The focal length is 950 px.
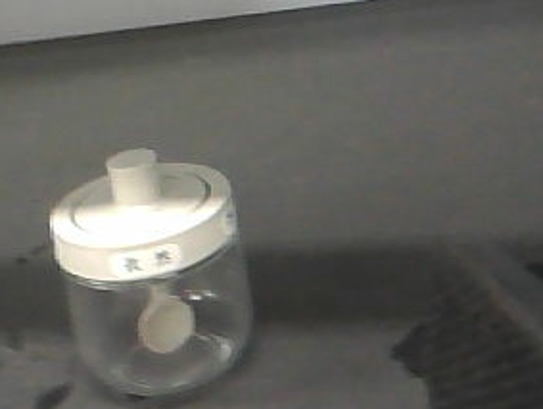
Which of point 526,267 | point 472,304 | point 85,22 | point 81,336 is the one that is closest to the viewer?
point 472,304

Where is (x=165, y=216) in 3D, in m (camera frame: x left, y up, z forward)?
(0.044, -0.005, 0.400)

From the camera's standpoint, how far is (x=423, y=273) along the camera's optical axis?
19.62 inches

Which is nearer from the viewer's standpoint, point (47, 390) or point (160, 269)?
point (160, 269)

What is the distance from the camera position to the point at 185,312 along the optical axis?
0.403m

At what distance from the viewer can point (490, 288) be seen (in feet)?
0.346

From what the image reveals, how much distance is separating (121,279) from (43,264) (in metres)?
0.185

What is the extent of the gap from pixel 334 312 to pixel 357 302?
0.013 m

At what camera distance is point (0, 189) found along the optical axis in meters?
0.674

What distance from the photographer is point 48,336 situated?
1.596ft

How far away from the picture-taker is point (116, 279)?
1.283ft

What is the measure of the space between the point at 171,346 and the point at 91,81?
0.521 meters

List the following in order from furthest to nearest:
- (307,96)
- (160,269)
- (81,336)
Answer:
(307,96), (81,336), (160,269)

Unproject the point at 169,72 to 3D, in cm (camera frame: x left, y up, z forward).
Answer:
(9.3, 12.2, 87.0)

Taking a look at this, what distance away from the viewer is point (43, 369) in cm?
46.1

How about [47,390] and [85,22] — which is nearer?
[47,390]

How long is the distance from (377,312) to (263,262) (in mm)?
81

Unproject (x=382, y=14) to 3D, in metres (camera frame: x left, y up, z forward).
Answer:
(-0.111, 0.188, 0.937)

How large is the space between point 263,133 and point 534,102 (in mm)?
188

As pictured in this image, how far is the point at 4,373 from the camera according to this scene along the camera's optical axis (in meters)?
0.463

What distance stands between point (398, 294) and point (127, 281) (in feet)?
0.492

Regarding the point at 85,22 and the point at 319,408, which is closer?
the point at 319,408

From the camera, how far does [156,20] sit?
1.044 m
